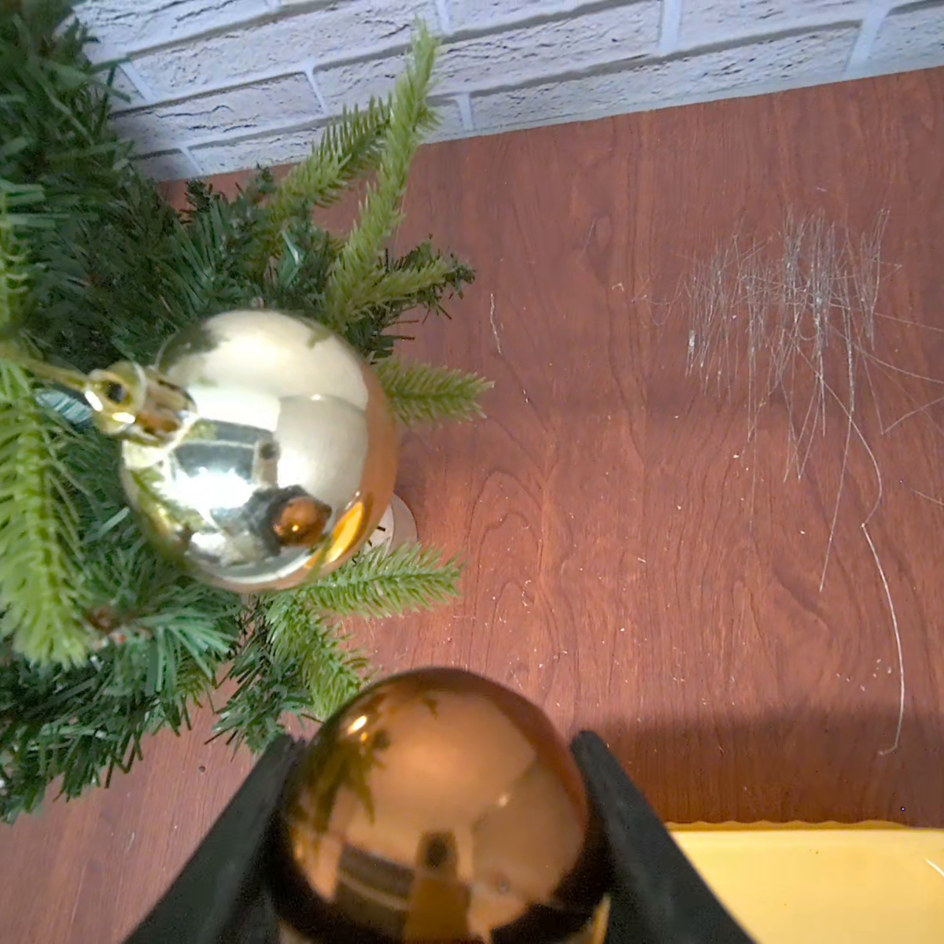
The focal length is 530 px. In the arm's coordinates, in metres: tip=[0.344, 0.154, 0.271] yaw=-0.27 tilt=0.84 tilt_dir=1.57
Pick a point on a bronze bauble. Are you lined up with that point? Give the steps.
Bronze bauble: at (433, 817)
Where the gripper would land if lowered straight down: (443, 766)
Gap right in the image ~ 0.009 m
Gap up in the image ~ -0.001 m
Image right, in the arm's axes = (cos(yaw), sin(yaw)) = (cos(-0.27), sin(-0.27)) = (0.964, -0.267)
Image up, in the arm's axes = (-sin(yaw), cos(yaw)) = (0.267, 0.964)
Move = gap right * image right + gap up * image up = 0.009 * (0.964, -0.267) + (-0.001) * (0.267, 0.964) = (0.008, -0.003) m
Target = tip + move = (0.344, 0.154) + (0.008, -0.003) = (0.352, 0.151) m
Length of the move = sqrt(0.008**2 + (-0.003)**2) = 0.009 m
Lined up (within 0.02 m)? 0.009 < 0.02, so yes
